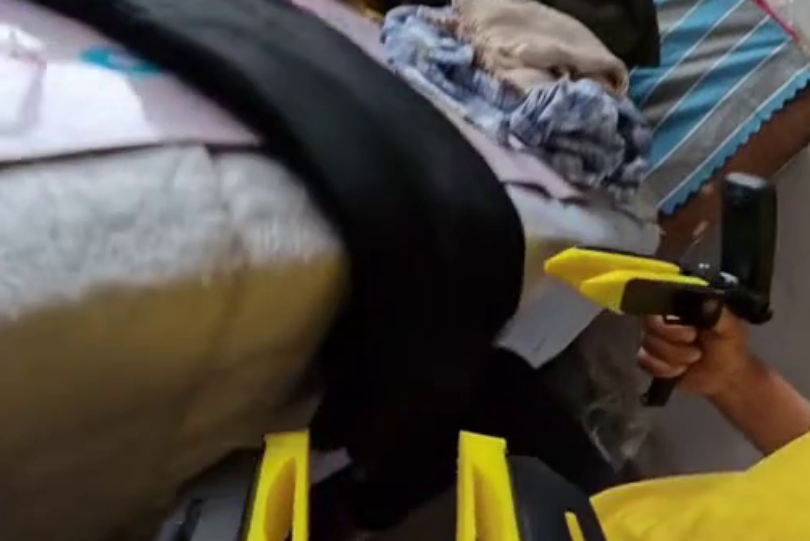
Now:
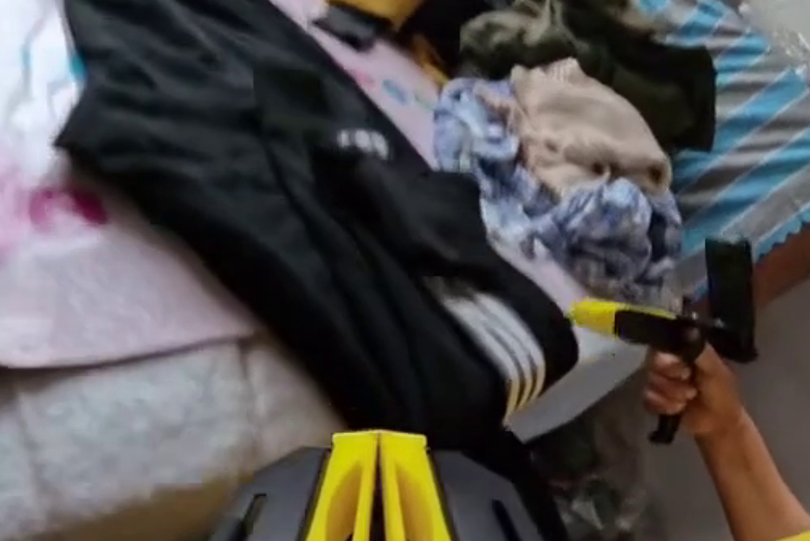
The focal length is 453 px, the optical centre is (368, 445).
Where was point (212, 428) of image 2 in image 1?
[175, 222]
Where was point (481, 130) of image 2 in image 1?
[433, 41]
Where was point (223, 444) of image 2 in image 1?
[192, 238]
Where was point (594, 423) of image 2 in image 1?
[586, 355]
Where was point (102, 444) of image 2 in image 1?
[17, 235]
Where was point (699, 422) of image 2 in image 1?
moved
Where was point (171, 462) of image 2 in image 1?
[117, 257]
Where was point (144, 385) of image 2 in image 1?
[80, 175]
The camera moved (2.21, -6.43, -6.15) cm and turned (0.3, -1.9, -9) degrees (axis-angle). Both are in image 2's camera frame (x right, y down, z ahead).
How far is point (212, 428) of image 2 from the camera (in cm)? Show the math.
In image 1: (175, 222)
Lens distortion: too large to triangulate
Estimated depth ~ 17.8 cm
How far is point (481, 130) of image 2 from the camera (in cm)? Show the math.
In image 1: (433, 41)
Lens distortion: too large to triangulate
Estimated depth ~ 44.0 cm
